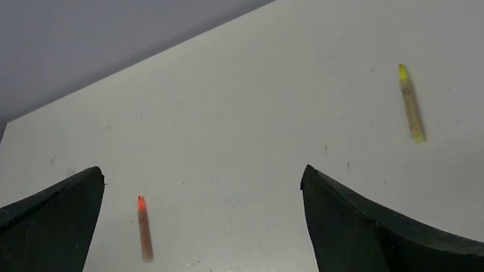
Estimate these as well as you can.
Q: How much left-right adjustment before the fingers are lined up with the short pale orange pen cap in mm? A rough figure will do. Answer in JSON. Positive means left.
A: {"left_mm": 109}
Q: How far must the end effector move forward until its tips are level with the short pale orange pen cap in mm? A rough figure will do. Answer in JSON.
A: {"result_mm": 182}
